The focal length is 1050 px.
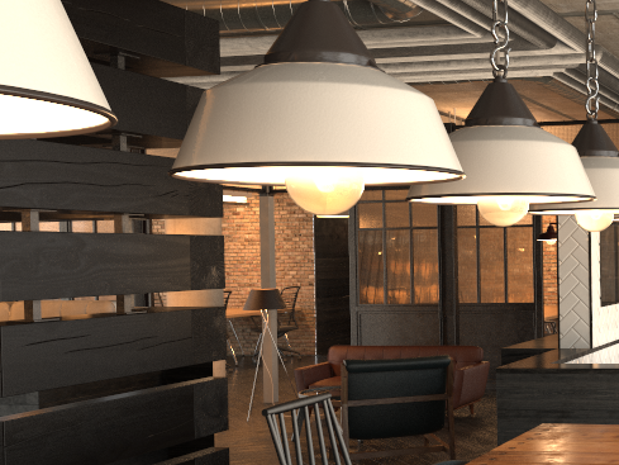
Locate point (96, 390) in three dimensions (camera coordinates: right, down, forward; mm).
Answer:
(-914, 737, 5469)

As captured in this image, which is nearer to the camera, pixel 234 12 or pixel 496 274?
pixel 234 12

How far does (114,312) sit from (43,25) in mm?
5059

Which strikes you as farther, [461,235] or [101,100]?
[461,235]

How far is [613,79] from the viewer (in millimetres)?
7625

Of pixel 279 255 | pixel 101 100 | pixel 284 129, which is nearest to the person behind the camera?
pixel 101 100

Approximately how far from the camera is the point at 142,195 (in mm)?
5695

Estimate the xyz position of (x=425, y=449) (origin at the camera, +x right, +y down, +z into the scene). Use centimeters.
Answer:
(77, 148, 736)

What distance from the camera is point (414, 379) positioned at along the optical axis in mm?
7219

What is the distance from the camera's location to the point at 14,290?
5009mm

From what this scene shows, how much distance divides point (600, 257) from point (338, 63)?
5887 millimetres

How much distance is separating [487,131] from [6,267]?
340 cm

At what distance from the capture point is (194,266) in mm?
6023

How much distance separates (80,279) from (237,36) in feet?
11.6

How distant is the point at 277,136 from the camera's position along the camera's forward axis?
1.29 meters

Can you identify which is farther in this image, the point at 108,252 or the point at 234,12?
the point at 234,12

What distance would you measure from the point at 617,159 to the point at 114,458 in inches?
140

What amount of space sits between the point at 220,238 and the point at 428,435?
2.55 metres

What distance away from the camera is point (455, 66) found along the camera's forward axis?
7167mm

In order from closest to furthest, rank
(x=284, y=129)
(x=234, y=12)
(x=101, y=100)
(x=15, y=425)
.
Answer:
(x=101, y=100)
(x=284, y=129)
(x=15, y=425)
(x=234, y=12)

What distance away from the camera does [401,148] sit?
1.30m

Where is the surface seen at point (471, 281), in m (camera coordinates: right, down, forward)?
(1.68, 0.52, 11.52)

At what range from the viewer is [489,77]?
7.61 m
